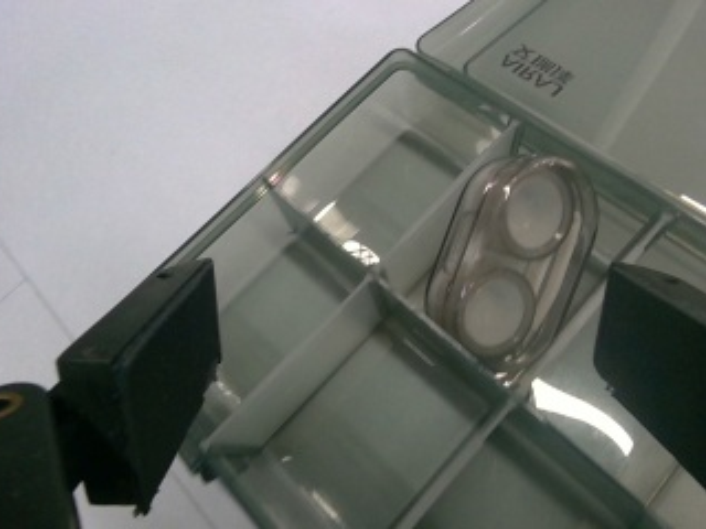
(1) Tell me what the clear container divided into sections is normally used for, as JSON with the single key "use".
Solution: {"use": "storing and sorting small items"}
(2) what depth is the surface at <212, 347> at
I need it in mm.
Solution: Maybe 94 mm.
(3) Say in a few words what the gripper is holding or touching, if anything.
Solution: Nothing, the jaws are open
(4) the depth at the open compartment box at <360, 331> in mm?
Solution: 154 mm from the camera.
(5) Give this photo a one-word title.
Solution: Compartments
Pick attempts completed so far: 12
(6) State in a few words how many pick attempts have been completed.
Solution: 12 pick attempts
